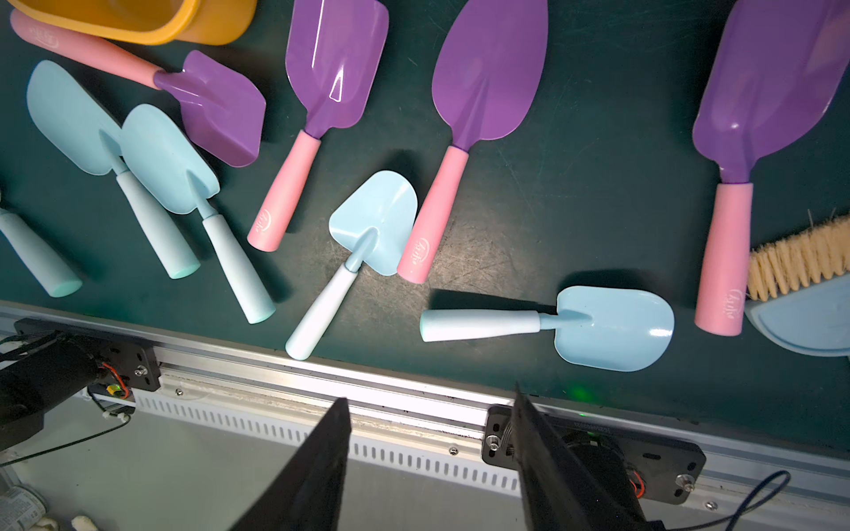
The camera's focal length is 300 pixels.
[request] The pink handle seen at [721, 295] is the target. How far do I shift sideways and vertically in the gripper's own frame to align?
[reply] right 0.208 meters, down 0.032 meters
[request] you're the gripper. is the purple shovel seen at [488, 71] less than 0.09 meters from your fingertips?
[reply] nope
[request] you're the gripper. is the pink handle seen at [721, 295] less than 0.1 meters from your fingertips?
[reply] nope
